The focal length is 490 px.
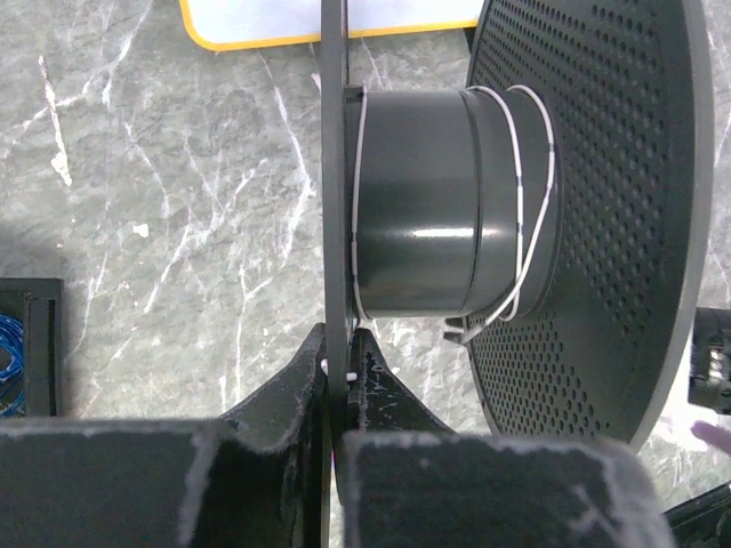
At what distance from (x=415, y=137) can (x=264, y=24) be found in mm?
338

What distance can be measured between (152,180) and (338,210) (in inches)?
14.81

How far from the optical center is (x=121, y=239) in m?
0.41

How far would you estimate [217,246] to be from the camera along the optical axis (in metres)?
0.43

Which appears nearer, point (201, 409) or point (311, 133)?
point (201, 409)

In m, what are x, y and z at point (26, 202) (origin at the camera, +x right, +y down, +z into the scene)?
(-0.271, -0.057, 0.393)

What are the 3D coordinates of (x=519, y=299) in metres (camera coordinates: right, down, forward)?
(0.047, 0.008, 0.150)

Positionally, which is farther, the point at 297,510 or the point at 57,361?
the point at 57,361

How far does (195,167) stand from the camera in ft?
1.41

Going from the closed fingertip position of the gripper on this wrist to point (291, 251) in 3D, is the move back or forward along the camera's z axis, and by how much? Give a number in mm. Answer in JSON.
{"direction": "forward", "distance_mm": 302}

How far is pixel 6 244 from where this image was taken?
0.39m

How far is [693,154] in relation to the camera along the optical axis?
92 mm

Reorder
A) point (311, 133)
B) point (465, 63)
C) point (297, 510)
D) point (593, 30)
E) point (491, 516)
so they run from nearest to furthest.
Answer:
point (491, 516) → point (297, 510) → point (593, 30) → point (311, 133) → point (465, 63)

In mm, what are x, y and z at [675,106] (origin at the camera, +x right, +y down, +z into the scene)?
(62, -33, 97)

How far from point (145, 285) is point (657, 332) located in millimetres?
401

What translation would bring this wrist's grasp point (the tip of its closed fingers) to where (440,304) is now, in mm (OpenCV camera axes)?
(29, -9, 5)

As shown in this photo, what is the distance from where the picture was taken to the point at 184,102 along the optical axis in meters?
0.43

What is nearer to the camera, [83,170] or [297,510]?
[297,510]

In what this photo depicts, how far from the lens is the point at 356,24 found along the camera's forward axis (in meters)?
0.44

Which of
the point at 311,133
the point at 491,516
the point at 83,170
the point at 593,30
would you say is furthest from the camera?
the point at 311,133

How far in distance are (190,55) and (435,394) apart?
1.260 feet

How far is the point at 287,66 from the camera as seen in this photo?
1.476ft

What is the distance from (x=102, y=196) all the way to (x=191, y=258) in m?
0.09

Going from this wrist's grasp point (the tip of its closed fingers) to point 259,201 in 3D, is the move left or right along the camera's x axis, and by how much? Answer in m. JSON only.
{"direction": "left", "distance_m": 0.089}

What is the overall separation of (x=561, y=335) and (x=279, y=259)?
0.34 metres

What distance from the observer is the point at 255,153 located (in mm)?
442

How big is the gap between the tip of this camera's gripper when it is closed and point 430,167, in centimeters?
5.5
